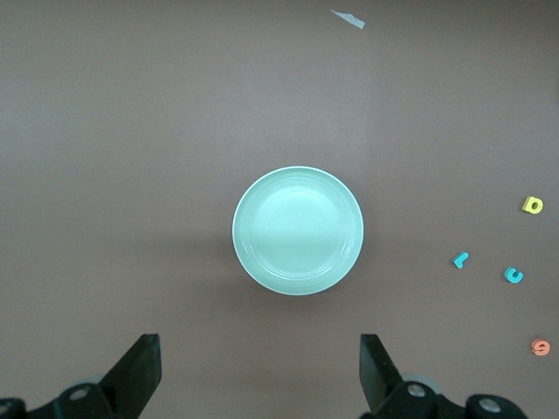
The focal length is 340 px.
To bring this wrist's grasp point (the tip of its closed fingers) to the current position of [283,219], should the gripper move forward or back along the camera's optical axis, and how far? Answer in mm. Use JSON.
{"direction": "forward", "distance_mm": 364}

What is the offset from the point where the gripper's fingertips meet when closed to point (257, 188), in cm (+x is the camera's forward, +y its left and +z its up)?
(34.7, 2.7, 9.9)

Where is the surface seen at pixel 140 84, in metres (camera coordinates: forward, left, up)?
(0.508, 0.215, 0.195)

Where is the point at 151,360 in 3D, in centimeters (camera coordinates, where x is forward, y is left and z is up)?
(14.0, 5.5, -6.1)

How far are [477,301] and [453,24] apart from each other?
43.5 cm

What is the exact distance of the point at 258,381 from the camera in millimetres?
568

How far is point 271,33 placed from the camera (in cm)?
50.0

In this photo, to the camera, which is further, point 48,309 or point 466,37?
point 48,309

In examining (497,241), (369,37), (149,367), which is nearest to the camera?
(149,367)

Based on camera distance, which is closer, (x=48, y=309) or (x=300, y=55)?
(x=300, y=55)

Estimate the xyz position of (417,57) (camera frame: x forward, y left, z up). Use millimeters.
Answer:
(505, -202, 235)

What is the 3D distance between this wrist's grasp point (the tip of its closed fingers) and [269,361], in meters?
0.441

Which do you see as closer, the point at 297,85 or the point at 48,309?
the point at 297,85

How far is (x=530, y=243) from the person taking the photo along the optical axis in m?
0.540

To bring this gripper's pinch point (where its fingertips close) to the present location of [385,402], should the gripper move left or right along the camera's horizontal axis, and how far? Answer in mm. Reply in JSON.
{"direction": "right", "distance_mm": 42}

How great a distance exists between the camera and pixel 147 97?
51.0 cm

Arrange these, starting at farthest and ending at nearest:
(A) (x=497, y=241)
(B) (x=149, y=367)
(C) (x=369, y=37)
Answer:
1. (A) (x=497, y=241)
2. (C) (x=369, y=37)
3. (B) (x=149, y=367)

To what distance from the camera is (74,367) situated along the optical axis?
56.4cm

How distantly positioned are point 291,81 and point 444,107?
23.7cm

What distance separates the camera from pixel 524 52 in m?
0.504

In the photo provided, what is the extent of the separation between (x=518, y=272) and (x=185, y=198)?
54.7 centimetres

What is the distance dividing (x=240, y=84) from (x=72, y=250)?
1.232 ft

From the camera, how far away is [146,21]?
0.497m

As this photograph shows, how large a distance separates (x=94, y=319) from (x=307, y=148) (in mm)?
445

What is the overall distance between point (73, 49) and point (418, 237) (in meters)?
0.602

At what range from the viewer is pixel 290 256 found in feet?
1.757

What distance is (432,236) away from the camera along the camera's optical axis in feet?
1.766
